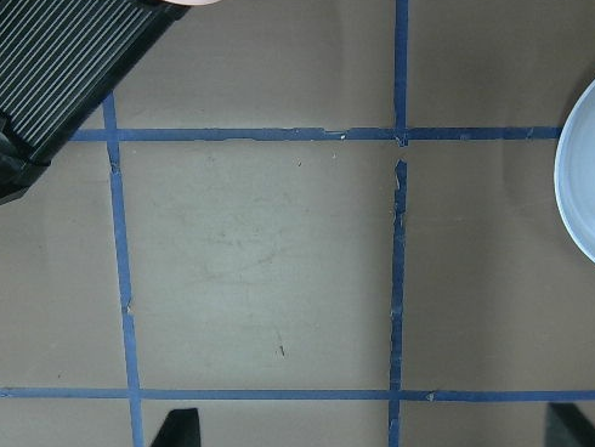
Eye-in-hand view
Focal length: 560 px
Q1. Camera-to-spot at (x=455, y=74) range?
A1. Looks like 44.8 centimetres.

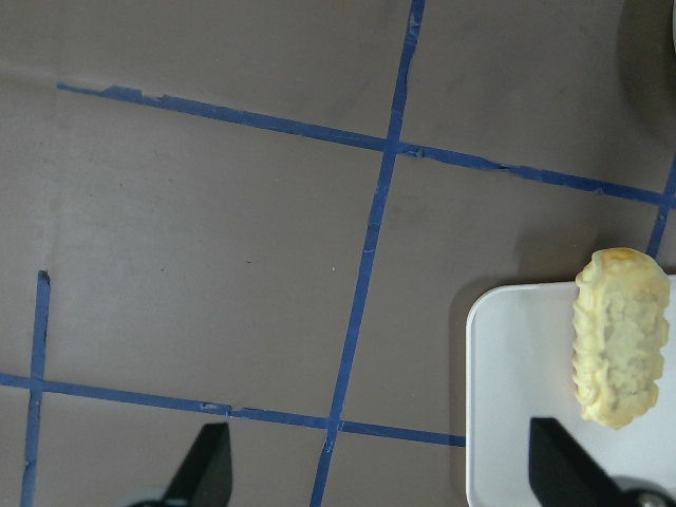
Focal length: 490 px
Q2. Camera-to-spot at (x=523, y=244) range?
A2. Looks like 40.2 centimetres.

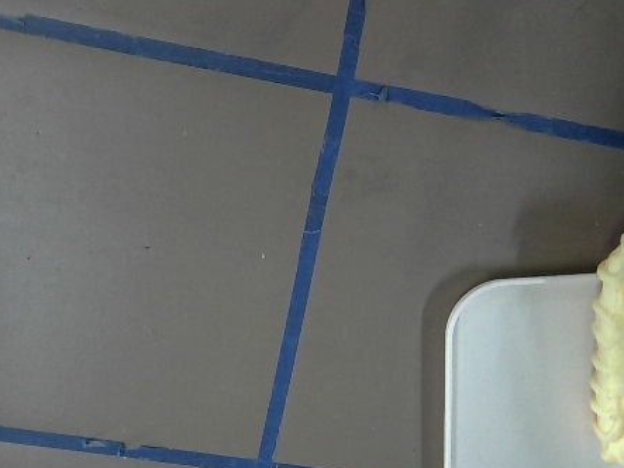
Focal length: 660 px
Q3. Camera-to-spot at (x=210, y=358) range?
A3. Looks like 38.8 centimetres.

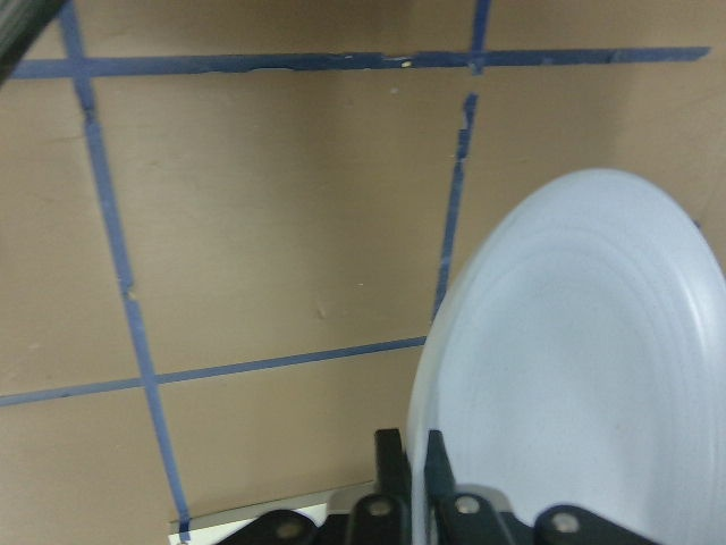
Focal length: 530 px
Q4. Camera-to-spot at (x=115, y=86) range?
A4. Looks like 30.4 centimetres.

